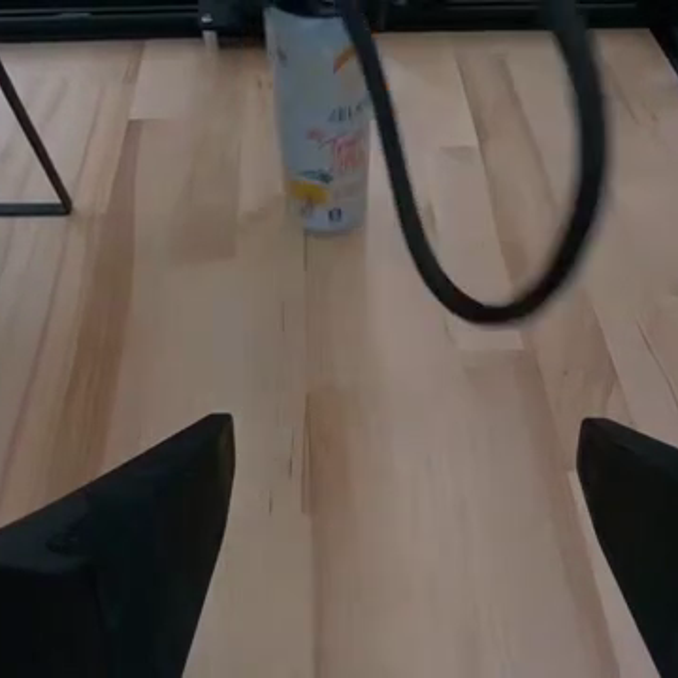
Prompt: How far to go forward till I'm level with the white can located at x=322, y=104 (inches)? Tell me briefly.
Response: Around 10.0 inches forward.

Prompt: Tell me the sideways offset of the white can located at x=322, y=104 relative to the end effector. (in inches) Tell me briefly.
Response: Maybe 1.4 inches left.

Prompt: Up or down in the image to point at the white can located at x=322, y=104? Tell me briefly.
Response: Camera frame says up.

